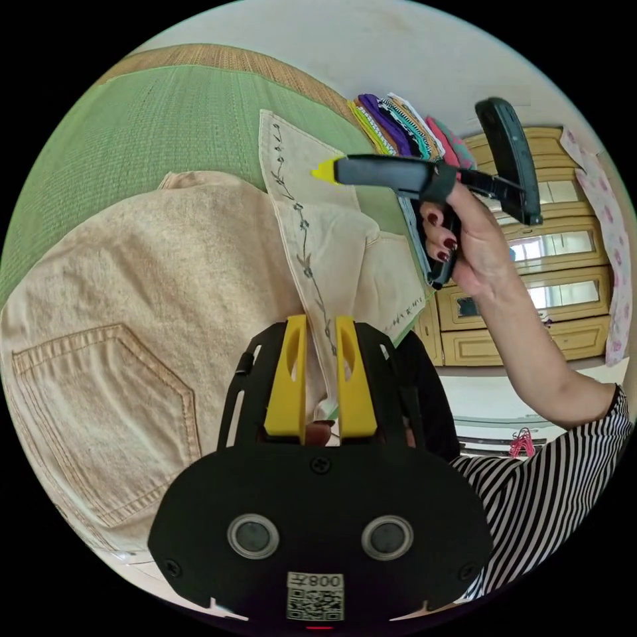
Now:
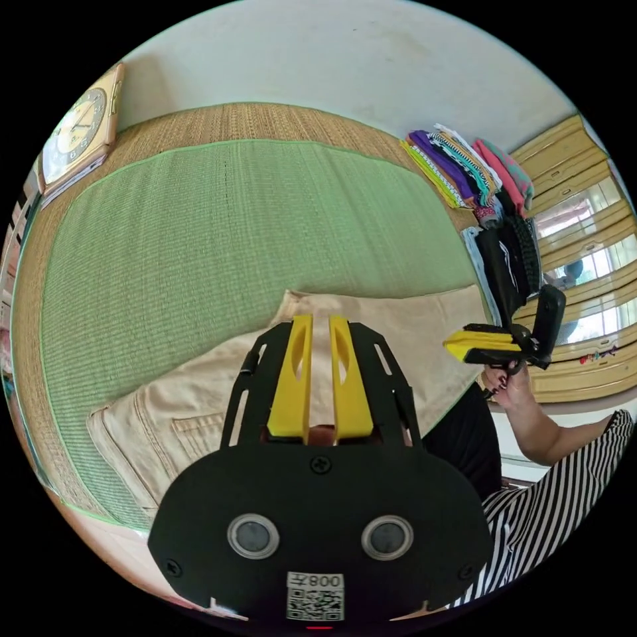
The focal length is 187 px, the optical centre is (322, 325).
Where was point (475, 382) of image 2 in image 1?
[412, 329]
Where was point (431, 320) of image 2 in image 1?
[361, 251]
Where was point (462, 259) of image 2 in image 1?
[394, 210]
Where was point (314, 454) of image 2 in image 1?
on the gripper
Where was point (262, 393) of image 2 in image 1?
on the gripper
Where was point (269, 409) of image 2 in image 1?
on the gripper
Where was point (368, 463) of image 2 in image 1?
on the gripper
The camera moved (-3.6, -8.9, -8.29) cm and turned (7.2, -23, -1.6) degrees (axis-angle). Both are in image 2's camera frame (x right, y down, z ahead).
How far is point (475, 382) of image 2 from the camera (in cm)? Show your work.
In image 1: (412, 329)
Lens distortion: too large to triangulate
Depth ≈ 42.2 cm
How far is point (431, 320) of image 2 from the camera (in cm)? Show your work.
In image 1: (361, 251)
Lens distortion: too large to triangulate
Depth ≈ 38.5 cm
